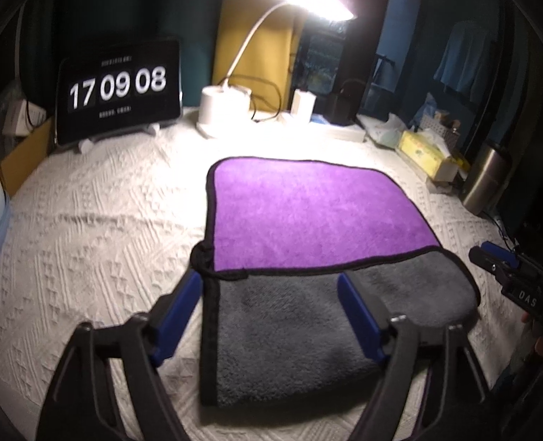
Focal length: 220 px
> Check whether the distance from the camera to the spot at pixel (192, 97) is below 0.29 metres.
no
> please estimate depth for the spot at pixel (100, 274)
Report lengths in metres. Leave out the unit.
0.140
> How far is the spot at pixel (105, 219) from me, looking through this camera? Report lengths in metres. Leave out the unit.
0.179
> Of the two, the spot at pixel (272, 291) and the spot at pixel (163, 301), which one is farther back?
spot at pixel (272, 291)
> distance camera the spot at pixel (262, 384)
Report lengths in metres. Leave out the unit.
0.100
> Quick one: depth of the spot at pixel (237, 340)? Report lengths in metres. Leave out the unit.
0.119
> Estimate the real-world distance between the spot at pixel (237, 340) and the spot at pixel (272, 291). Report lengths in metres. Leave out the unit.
0.047
